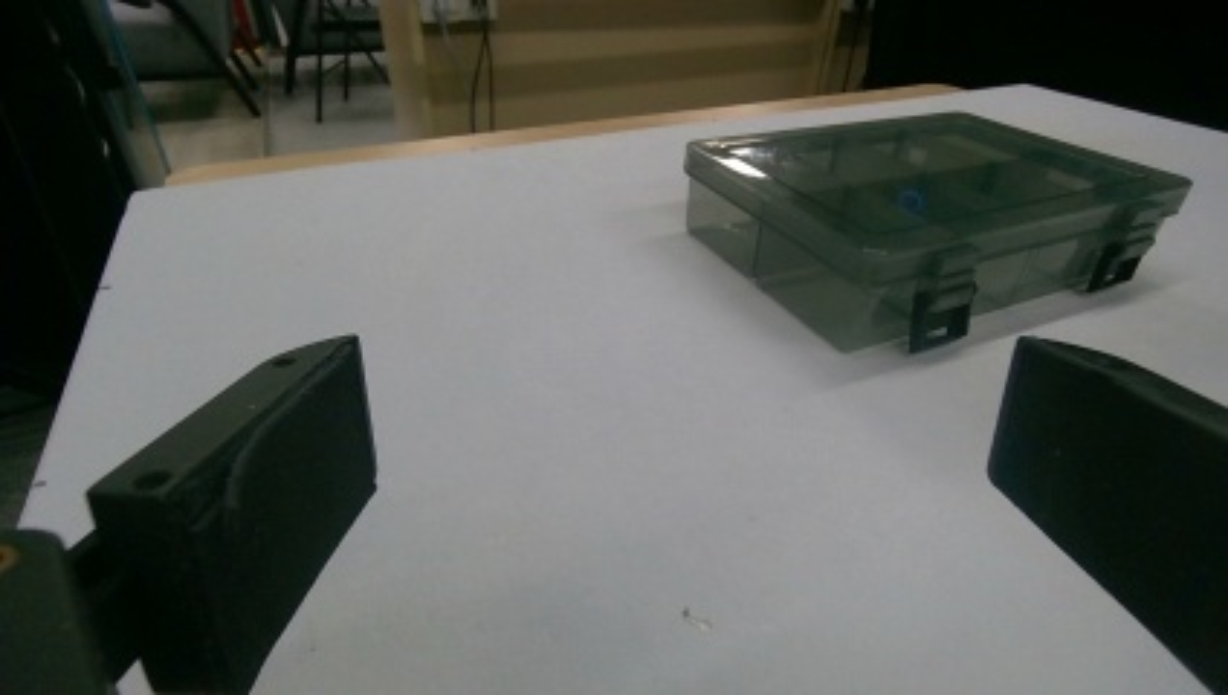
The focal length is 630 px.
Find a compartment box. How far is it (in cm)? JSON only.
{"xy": [928, 218], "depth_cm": 24.8}
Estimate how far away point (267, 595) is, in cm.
6.6
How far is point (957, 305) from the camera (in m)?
0.240
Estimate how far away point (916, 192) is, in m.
0.289
